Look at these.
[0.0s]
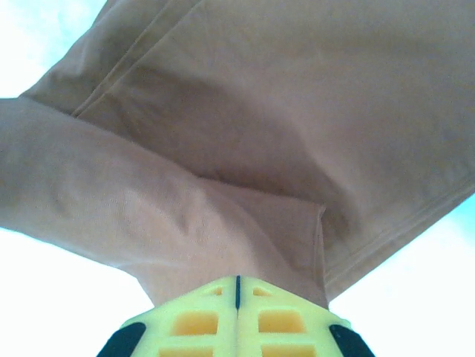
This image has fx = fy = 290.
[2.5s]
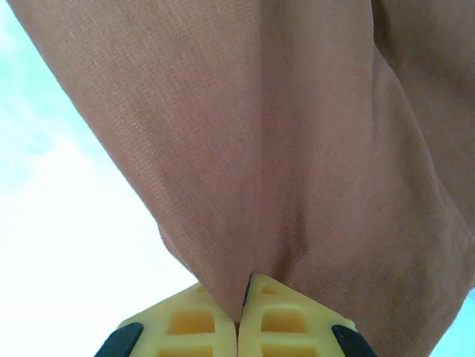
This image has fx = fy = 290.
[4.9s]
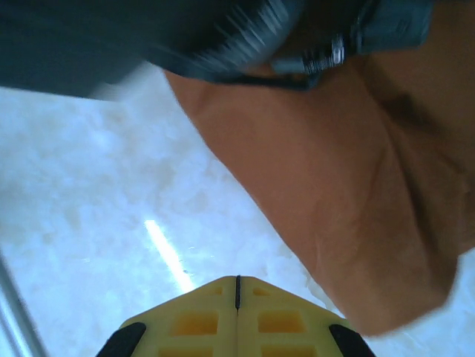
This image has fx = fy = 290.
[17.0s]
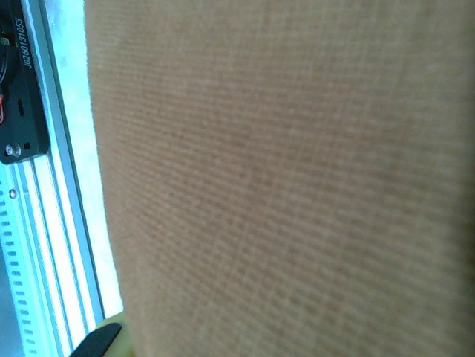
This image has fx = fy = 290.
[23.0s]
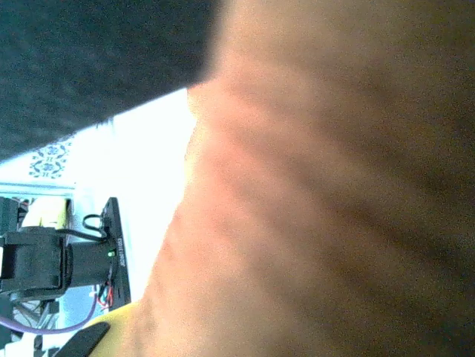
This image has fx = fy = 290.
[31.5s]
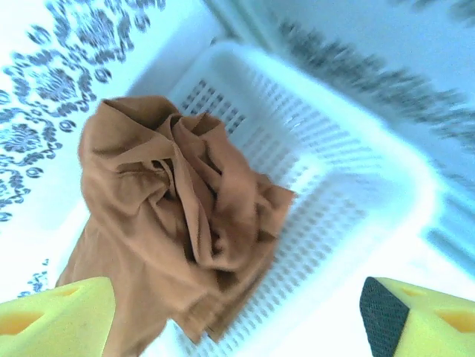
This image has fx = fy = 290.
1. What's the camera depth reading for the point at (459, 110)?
It's roughly 19.4 cm from the lens.
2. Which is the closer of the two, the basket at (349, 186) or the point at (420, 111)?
The point at (420, 111), it seems.
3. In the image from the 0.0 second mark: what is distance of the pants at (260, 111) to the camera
I'd estimate 19.5 cm.
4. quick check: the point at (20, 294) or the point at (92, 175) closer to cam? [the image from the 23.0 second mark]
Pretty sure it's the point at (20, 294).
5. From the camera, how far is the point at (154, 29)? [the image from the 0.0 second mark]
20.5 cm, roughly.
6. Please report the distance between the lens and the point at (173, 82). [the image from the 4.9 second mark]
I'd estimate 24.8 cm.
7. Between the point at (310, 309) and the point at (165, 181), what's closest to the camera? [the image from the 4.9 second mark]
Closer: the point at (310, 309)
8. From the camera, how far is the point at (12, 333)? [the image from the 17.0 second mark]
About 33.1 cm from the camera.
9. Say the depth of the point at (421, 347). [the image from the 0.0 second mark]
Depth: 18.8 cm.
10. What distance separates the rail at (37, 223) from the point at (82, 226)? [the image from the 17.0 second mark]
Looks like 6.8 cm.
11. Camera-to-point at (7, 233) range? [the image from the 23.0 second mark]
Roughly 34.9 cm.
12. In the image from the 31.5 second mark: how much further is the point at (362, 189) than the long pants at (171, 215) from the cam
It's 8.5 cm deeper.
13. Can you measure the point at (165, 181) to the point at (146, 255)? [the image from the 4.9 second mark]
Estimated: 7.2 cm.
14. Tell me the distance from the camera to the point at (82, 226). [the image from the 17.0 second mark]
The depth is 25.7 cm.
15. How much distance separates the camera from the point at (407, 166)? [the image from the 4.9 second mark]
It's about 20.2 cm away.
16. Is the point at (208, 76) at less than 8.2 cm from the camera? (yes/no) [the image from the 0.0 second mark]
No
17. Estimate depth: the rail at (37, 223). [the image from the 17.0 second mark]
Depth: 28.7 cm.
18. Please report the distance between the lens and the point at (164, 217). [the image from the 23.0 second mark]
It's about 33.7 cm away.
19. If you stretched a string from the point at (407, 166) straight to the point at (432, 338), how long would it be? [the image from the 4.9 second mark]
About 13.5 cm, straight-line.
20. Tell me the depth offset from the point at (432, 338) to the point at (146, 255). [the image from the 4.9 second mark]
Around 5.7 cm deeper.
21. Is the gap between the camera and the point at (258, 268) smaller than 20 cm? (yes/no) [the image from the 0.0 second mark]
Yes
